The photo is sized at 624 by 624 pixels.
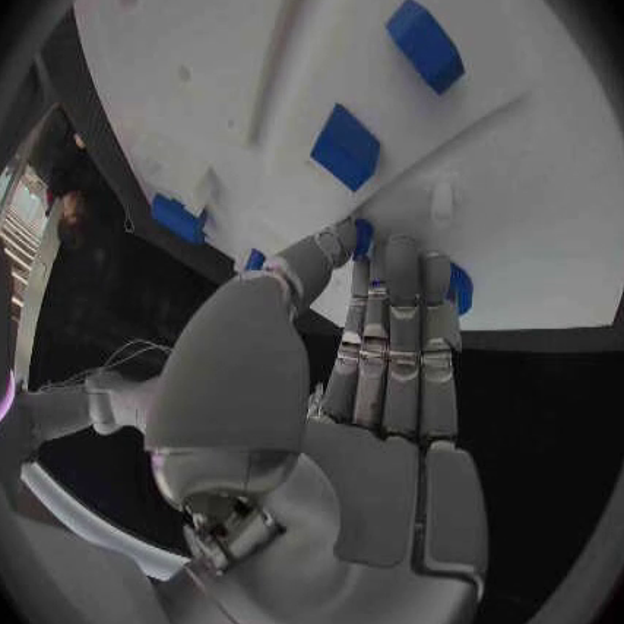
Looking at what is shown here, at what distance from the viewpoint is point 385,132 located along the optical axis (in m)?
0.058

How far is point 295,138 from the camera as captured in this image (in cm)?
7.6

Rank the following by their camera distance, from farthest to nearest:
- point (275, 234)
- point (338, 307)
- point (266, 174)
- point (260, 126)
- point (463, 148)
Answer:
1. point (338, 307)
2. point (275, 234)
3. point (266, 174)
4. point (260, 126)
5. point (463, 148)

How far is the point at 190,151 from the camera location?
0.111 m

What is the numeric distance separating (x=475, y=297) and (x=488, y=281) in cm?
2.2

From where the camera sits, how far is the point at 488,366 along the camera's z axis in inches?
7.34

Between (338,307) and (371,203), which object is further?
(338,307)

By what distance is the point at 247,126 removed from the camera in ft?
0.255

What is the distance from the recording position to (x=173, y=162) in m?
0.110

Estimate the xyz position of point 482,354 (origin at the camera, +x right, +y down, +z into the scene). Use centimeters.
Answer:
(21.7, 4.4, 19.4)

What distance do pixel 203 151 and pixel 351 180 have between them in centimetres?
11.2

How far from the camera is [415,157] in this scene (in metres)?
0.061

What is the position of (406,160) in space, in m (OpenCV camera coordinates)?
(0.037, -0.048, 0.064)

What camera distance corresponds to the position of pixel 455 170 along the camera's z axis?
0.063 m

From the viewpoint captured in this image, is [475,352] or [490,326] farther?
[475,352]

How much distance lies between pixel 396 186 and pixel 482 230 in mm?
51

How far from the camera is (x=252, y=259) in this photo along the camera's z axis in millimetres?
187

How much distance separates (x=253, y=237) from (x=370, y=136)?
141 mm

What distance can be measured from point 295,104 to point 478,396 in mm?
299

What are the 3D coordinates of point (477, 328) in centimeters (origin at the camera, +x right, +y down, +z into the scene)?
(15.8, 1.3, 15.1)

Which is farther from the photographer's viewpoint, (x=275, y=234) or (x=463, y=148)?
(x=275, y=234)

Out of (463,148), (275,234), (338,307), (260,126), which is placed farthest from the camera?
(338,307)
